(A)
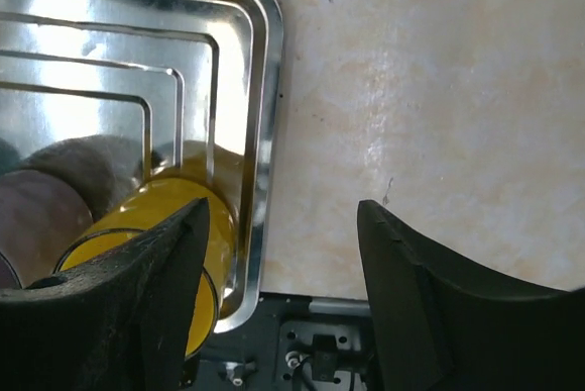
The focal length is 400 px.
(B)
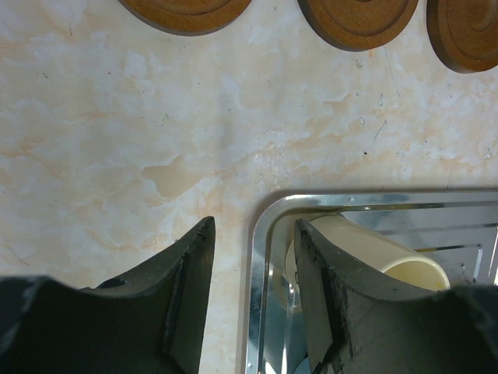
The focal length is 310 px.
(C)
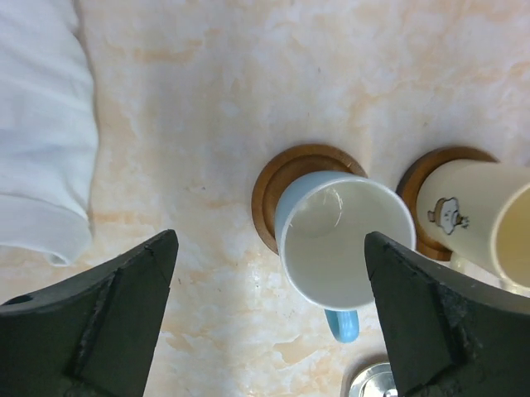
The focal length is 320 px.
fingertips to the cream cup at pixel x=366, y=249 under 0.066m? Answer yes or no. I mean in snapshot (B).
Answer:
no
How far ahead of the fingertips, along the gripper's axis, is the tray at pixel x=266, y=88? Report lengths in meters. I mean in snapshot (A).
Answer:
0.111m or so.
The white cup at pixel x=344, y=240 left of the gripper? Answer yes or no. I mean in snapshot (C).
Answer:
no
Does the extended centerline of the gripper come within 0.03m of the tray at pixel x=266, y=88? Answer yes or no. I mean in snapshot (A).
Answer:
no
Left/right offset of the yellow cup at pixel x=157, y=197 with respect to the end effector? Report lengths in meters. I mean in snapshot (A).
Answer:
Should be 0.079m left.
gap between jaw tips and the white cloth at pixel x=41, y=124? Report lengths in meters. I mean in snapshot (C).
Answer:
Around 0.225m, I'd say.
